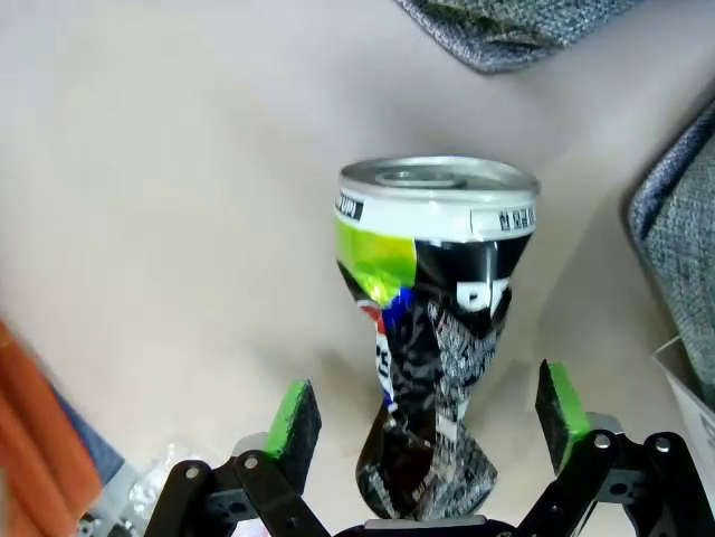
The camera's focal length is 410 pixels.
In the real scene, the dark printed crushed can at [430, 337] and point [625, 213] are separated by 8.7 centimetres, point to point.
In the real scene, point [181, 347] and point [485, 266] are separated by 15.8 centimetres, point to point.
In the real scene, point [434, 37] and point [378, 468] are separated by 14.3 centimetres, point to point.
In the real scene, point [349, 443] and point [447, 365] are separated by 11.1 centimetres, point to point.
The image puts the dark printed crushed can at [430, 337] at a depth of 9.9 centimetres.
